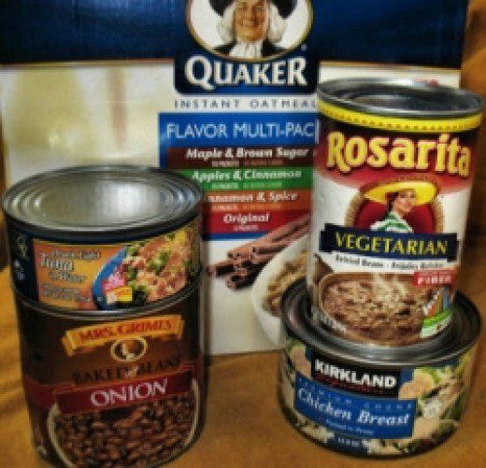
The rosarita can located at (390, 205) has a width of 2.9 inches.
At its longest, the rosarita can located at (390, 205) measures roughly 4.9 inches.
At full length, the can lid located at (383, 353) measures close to 3.7 inches.
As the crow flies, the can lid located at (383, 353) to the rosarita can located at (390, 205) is 3.0 inches.
